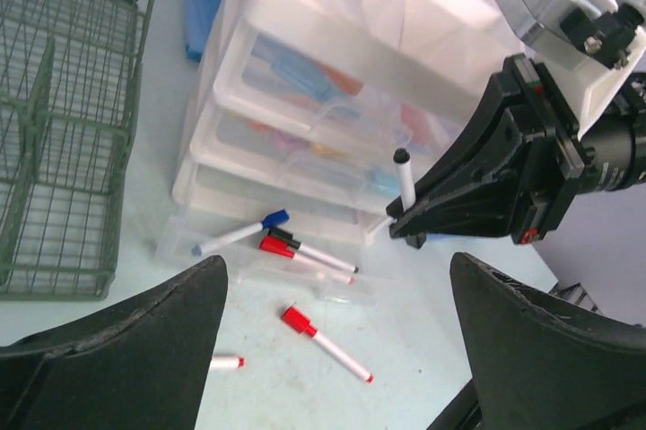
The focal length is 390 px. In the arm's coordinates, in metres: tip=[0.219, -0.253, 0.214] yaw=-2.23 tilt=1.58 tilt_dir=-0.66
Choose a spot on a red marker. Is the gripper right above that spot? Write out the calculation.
Red marker: pixel (296, 320)
Going straight down, the gripper lands at: (195, 394)
Offset right in the image ≈ 0.072 m
Offset up in the image ≈ 0.072 m
Image right, in the arm's axes = (cos(yaw), sin(yaw)) = (cos(-2.23), sin(-2.23)) = (-0.612, -0.790)
Image up, in the arm's axes = (-sin(yaw), cos(yaw)) = (0.790, -0.612)
Move = offset right × image right + offset up × image up = 0.072 × (-0.612, -0.790) + 0.072 × (0.790, -0.612) = (0.013, -0.101) m
Target = tip + move = (0.219, -0.253) + (0.013, -0.101) = (0.232, -0.354) m
Distance to move = √(0.013² + (-0.101)²) = 0.102 m
Lined up (within 0.02 m)? 0.102 ≥ 0.02, so no
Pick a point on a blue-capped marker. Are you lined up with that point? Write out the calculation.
Blue-capped marker: pixel (274, 219)
Going straight down, the gripper lands at: (195, 394)
Offset right in the image ≈ 0.034 m
Offset up in the image ≈ 0.165 m
Image right, in the arm's axes = (cos(yaw), sin(yaw)) = (cos(-2.23), sin(-2.23)) = (-0.612, -0.790)
Image up, in the arm's axes = (-sin(yaw), cos(yaw)) = (0.790, -0.612)
Move = offset right × image right + offset up × image up = 0.034 × (-0.612, -0.790) + 0.165 × (0.790, -0.612) = (0.110, -0.128) m
Target = tip + move = (0.219, -0.253) + (0.110, -0.128) = (0.329, -0.381) m
Distance to move = √(0.110² + (-0.128)²) = 0.169 m
Lined up (within 0.02 m)? 0.169 ≥ 0.02, so no
